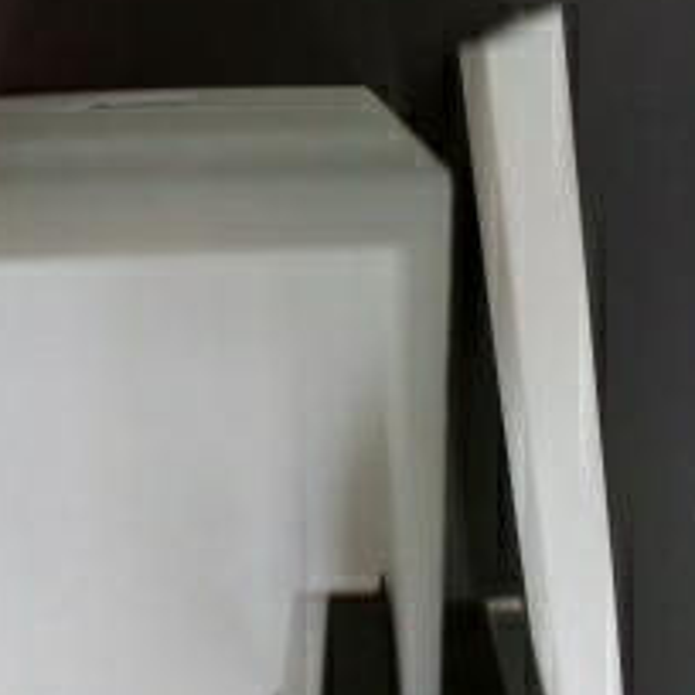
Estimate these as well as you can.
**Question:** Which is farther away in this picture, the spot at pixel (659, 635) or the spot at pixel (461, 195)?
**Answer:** the spot at pixel (659, 635)

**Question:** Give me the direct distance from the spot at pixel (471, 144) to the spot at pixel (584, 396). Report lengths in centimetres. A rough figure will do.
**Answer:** about 6 cm

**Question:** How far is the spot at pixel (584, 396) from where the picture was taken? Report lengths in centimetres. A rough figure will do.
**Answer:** about 16 cm

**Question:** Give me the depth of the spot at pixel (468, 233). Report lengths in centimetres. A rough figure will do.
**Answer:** about 18 cm

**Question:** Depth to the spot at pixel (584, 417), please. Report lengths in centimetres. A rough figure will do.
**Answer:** about 16 cm

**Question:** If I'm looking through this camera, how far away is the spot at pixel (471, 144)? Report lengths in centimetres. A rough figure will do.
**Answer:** about 17 cm

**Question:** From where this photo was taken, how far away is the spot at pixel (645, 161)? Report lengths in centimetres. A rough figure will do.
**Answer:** about 17 cm

